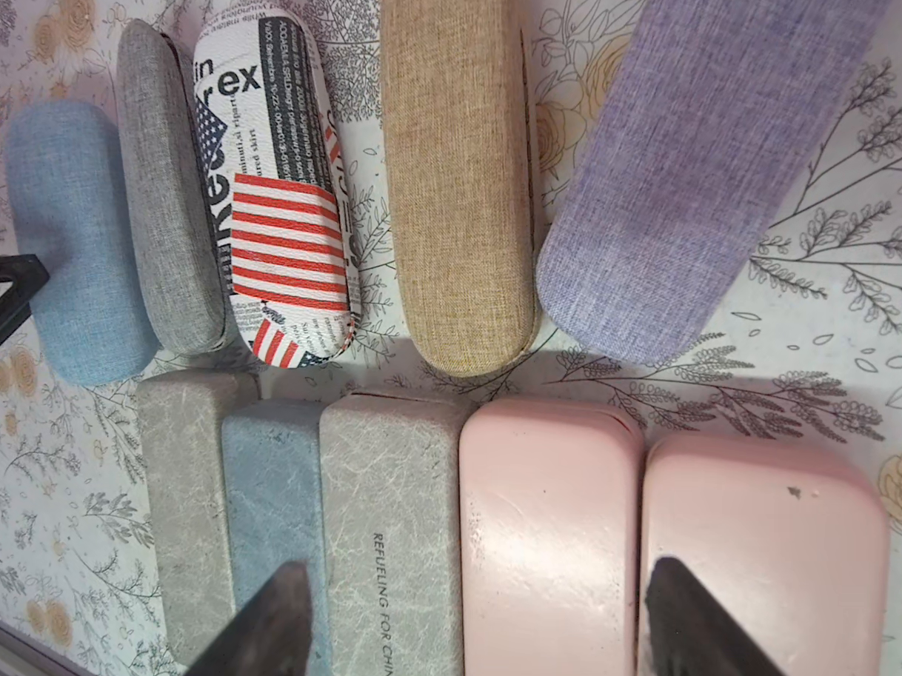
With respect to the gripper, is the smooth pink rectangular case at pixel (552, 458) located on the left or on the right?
From what I can see, right.
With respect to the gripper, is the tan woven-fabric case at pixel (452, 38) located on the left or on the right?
From what I can see, left.
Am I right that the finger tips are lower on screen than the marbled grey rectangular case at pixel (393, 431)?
Yes.
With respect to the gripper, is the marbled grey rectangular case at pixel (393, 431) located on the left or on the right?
From what I can see, left.
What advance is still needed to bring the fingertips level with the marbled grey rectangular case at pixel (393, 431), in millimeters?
Close to 103 millimeters.
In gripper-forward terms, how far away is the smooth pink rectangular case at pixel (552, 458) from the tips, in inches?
3.2 inches in the pointing direction.
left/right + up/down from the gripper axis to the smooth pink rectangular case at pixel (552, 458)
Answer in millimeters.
In gripper coordinates, pointing the fingers straight at the smooth pink rectangular case at pixel (552, 458) calls for a shift of 27 millimeters to the right and 41 millimeters down.
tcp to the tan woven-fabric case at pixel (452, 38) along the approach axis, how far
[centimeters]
14.2 centimeters.
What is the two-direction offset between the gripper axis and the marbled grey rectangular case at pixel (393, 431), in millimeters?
Go 36 millimeters to the left and 46 millimeters down.
